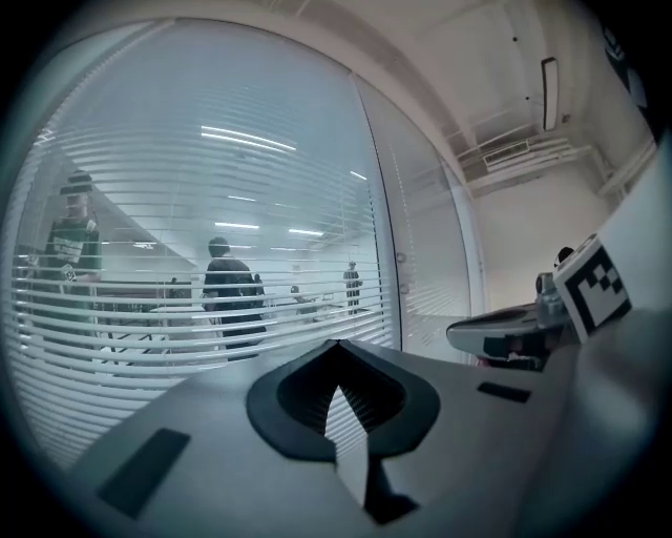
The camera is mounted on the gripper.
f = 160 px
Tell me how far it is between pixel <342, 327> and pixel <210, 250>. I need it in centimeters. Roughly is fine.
Roughly 28 cm.
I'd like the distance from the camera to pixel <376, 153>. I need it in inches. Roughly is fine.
Roughly 20 in.
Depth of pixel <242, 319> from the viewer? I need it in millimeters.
Roughly 213 mm.
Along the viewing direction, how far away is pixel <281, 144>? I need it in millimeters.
Roughly 292 mm.
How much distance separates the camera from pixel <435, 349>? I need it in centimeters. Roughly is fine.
Roughly 57 cm.
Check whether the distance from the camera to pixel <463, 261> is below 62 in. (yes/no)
Yes.
